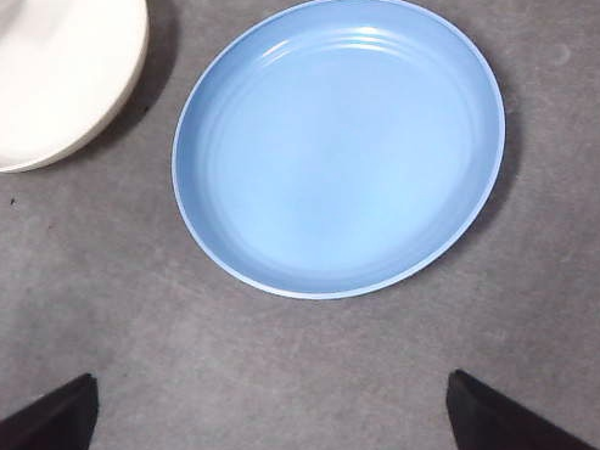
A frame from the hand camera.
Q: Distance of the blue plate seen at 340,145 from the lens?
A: 35.2 cm.
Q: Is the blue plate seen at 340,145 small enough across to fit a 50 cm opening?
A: Yes.
